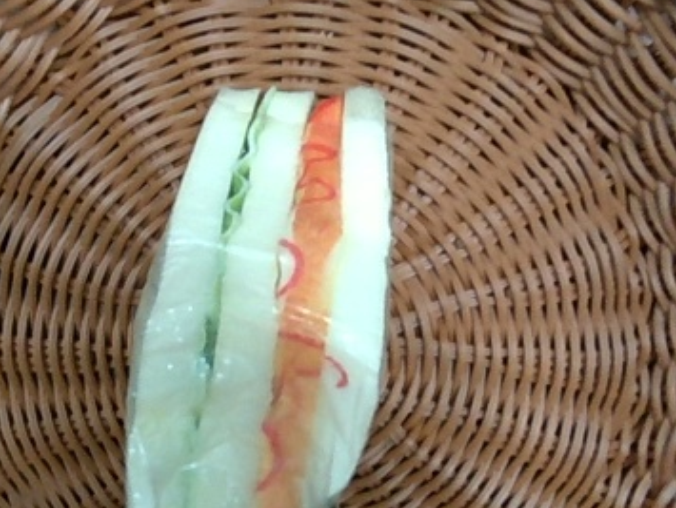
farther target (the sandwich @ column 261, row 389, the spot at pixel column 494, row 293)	the spot at pixel column 494, row 293
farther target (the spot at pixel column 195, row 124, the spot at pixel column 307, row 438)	the spot at pixel column 195, row 124
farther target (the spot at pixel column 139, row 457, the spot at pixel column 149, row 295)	the spot at pixel column 149, row 295
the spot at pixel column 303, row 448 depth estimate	13 centimeters
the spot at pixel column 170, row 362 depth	14 centimeters
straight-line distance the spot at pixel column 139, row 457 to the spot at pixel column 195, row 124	12 centimeters
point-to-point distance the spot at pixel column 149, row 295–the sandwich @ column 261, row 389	3 centimeters
